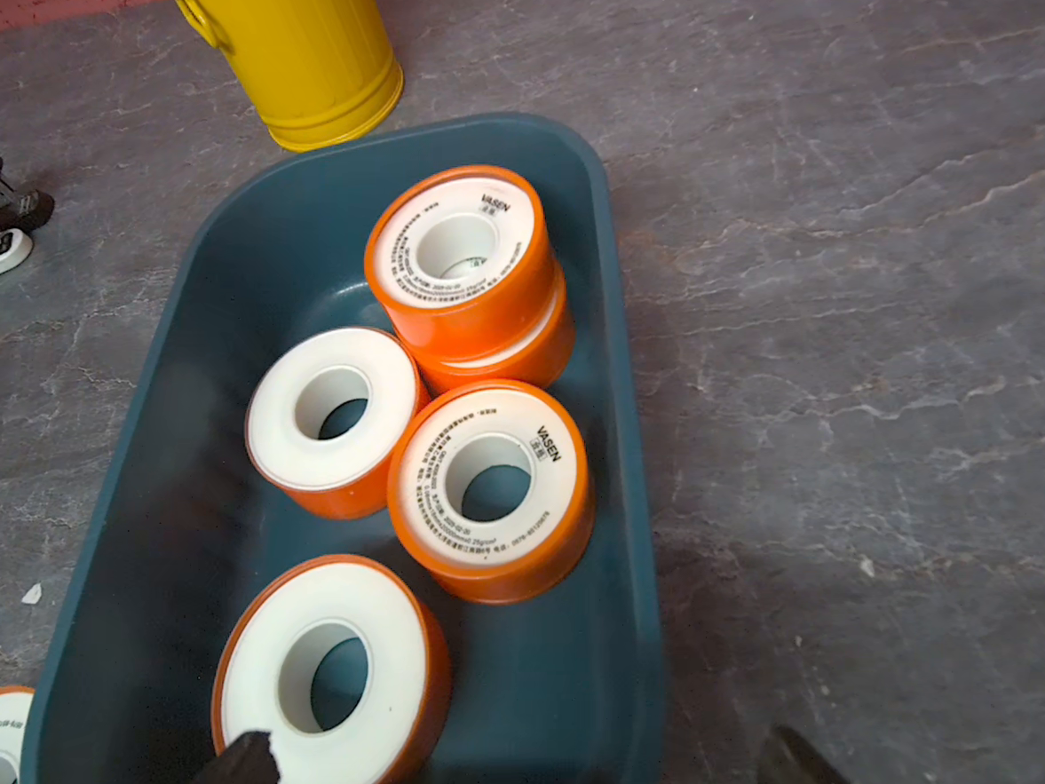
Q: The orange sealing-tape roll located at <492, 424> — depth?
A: 21.6 centimeters
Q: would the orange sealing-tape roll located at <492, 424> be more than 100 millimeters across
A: No
